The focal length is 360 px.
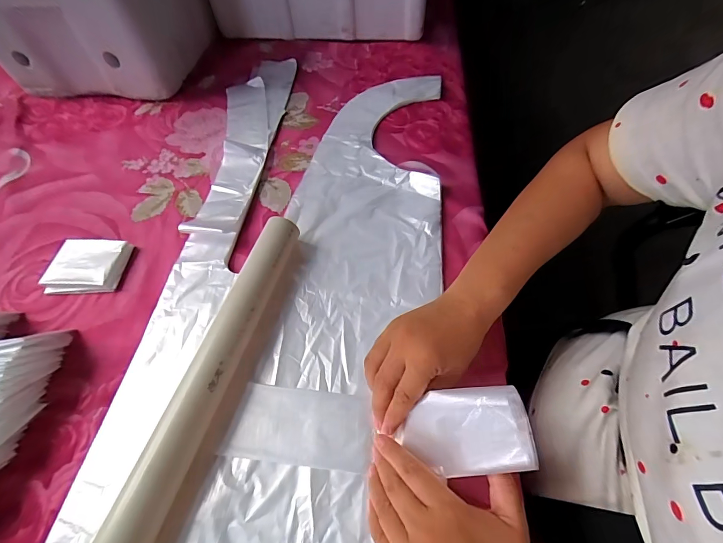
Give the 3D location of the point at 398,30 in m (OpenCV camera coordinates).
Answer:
(0.073, -0.474, 0.705)

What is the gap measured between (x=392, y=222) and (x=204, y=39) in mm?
511

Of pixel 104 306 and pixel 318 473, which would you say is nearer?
pixel 318 473

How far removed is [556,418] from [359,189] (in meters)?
0.33

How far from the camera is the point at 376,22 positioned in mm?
683

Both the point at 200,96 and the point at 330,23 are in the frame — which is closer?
the point at 200,96

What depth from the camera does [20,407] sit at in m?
0.31

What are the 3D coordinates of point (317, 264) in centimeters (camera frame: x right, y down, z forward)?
(-5.0, -0.8, 41.0)

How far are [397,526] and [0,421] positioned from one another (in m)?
0.33

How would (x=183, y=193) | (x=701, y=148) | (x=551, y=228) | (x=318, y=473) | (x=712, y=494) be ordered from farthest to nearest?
(x=183, y=193), (x=551, y=228), (x=318, y=473), (x=701, y=148), (x=712, y=494)

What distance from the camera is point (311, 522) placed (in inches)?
11.06

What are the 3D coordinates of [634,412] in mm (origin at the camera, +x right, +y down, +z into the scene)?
(174, 89, 228)

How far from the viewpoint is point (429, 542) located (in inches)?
8.93

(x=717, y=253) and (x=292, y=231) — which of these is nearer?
(x=717, y=253)

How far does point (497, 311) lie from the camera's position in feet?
1.04

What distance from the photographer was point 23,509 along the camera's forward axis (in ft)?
0.96

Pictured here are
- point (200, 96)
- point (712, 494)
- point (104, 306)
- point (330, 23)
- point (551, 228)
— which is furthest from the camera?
point (330, 23)

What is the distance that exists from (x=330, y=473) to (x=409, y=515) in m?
0.08

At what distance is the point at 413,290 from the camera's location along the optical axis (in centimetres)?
38.5

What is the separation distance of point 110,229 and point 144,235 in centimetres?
4.8

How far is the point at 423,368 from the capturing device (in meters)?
0.28

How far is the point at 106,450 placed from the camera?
1.024 feet

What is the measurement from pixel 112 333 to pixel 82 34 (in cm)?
44.5
